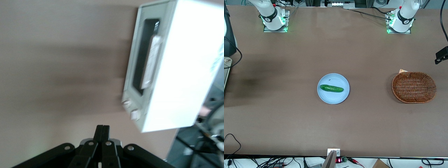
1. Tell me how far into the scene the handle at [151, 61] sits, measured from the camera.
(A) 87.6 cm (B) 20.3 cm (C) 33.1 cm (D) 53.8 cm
(C)
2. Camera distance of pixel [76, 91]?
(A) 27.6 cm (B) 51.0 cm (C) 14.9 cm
(B)
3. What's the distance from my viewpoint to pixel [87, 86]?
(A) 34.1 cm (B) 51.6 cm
(B)
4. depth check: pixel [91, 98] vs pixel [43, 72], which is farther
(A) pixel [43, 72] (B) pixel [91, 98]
(B)
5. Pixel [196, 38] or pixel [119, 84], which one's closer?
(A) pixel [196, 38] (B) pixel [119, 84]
(A)
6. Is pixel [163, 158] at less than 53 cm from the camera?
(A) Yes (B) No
(B)
